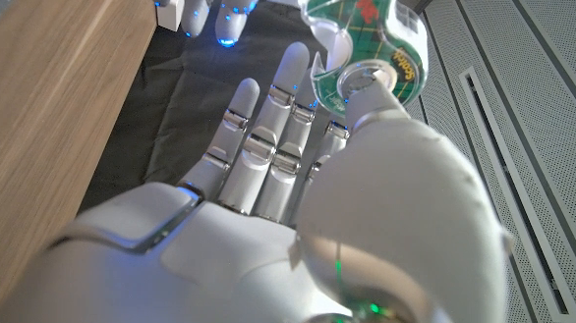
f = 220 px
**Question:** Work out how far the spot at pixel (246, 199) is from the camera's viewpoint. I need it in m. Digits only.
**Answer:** 0.104

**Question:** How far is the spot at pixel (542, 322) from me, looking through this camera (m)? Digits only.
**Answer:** 0.855

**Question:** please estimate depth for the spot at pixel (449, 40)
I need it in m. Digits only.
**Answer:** 1.569

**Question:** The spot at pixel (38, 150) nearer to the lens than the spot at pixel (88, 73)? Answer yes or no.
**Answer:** yes

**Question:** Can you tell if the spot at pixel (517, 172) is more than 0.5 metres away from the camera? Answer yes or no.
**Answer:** yes

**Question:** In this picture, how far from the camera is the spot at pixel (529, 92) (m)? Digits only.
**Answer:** 1.087

